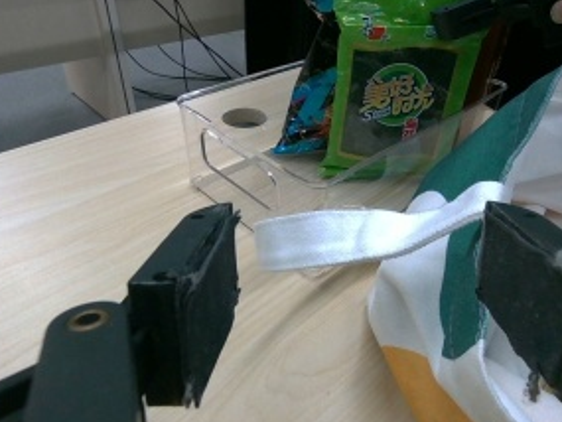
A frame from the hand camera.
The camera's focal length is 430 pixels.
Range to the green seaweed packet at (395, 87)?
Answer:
0.31 m.
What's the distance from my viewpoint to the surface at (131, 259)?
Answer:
0.31 m.
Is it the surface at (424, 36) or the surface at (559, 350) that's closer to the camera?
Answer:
The surface at (559, 350).
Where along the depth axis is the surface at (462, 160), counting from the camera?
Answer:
0.22 m.
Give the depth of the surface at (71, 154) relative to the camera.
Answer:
0.41 m.
